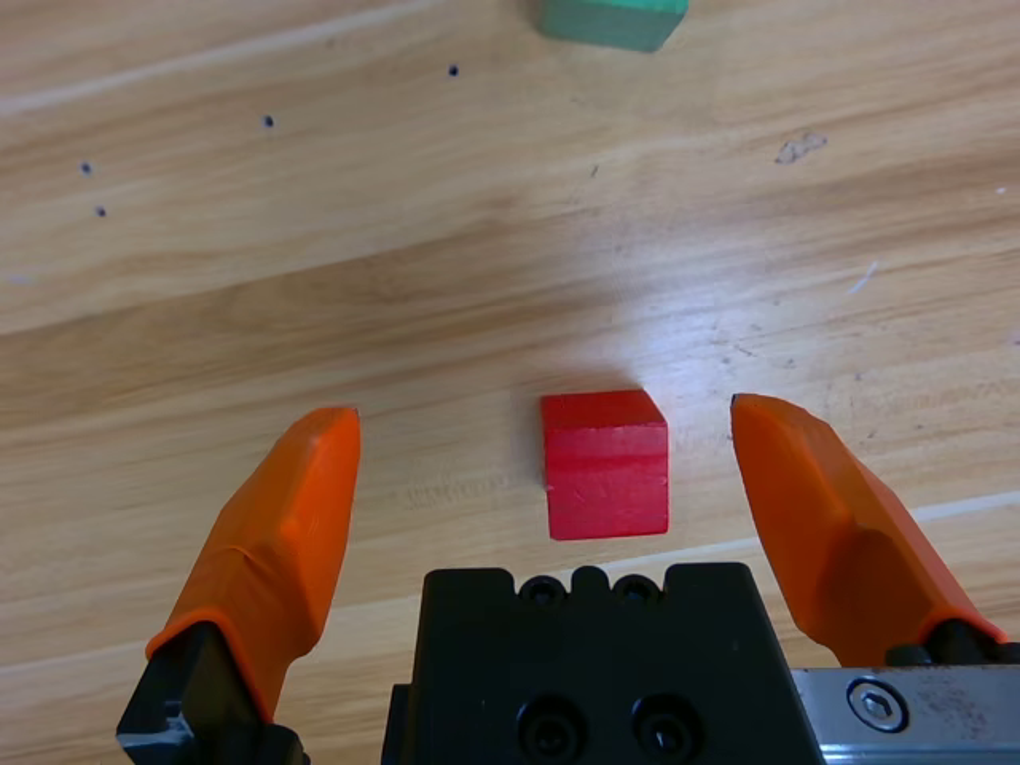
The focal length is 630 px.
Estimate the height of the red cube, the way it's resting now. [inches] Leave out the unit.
1.6

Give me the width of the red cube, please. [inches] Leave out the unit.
1.5

